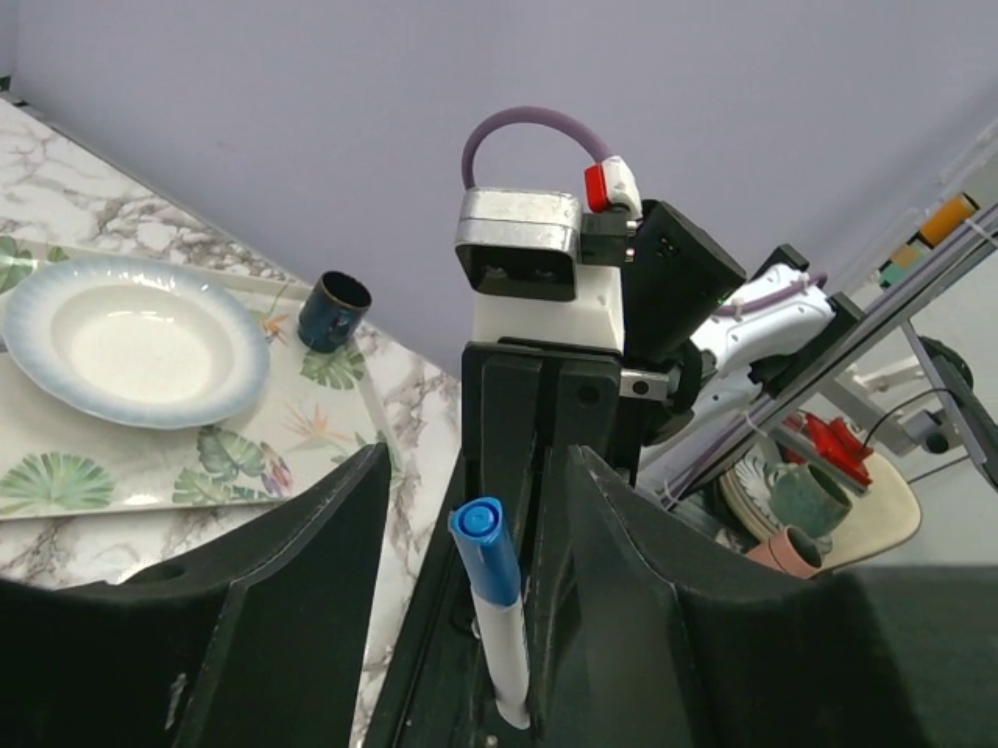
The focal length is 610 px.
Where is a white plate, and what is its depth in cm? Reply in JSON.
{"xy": [141, 343], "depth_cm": 56.5}
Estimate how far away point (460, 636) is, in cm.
56.7
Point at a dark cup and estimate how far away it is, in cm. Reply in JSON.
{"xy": [337, 303], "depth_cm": 66.7}
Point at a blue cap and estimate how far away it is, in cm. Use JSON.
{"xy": [479, 530], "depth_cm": 13.3}
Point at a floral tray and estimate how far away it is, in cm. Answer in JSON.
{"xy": [67, 463], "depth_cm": 46.9}
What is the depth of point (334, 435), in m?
0.644
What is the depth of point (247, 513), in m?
0.532
